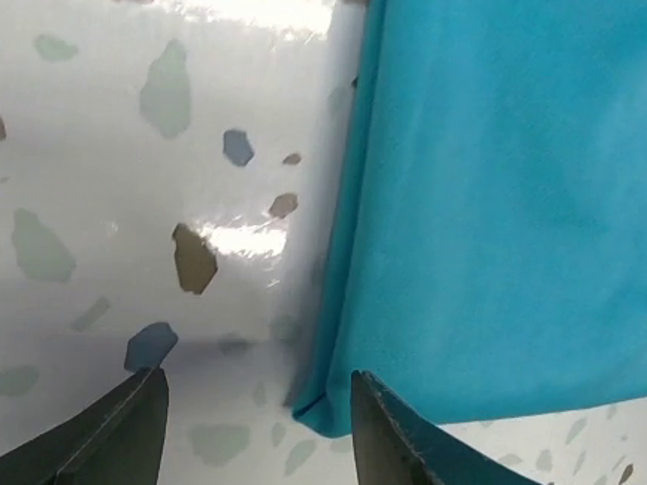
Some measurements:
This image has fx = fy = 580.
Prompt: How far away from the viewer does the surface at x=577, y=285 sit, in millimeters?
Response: roughly 204 mm

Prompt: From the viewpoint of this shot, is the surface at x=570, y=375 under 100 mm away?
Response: nope

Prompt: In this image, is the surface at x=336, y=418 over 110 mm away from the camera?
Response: yep

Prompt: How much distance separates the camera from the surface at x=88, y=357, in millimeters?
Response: roughly 141 mm

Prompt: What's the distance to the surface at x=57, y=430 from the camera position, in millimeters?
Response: roughly 94 mm

